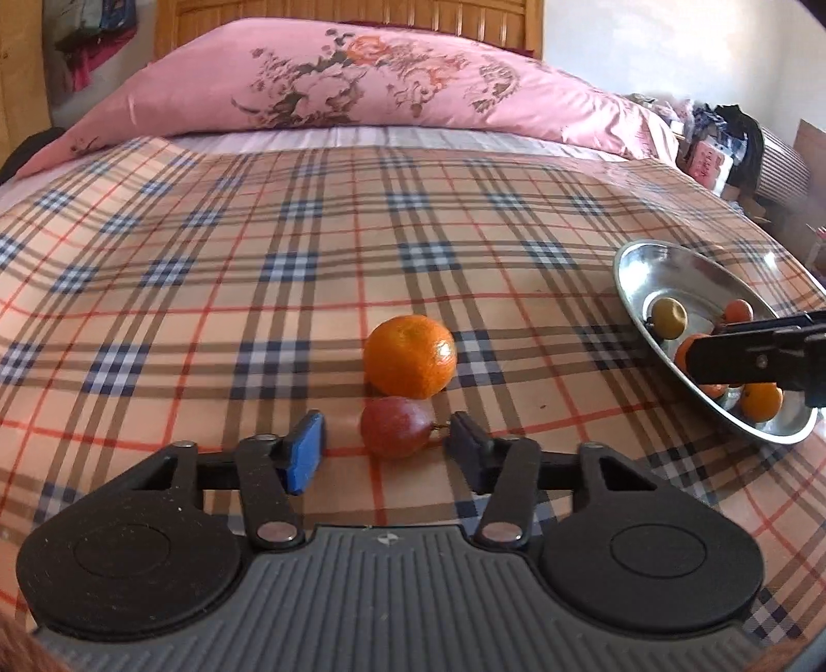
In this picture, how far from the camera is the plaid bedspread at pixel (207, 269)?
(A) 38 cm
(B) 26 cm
B

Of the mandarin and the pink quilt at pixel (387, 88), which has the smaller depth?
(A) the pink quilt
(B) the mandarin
B

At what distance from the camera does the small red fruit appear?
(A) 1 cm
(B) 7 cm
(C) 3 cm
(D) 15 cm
D

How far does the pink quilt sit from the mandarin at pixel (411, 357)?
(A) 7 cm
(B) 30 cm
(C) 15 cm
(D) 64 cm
D

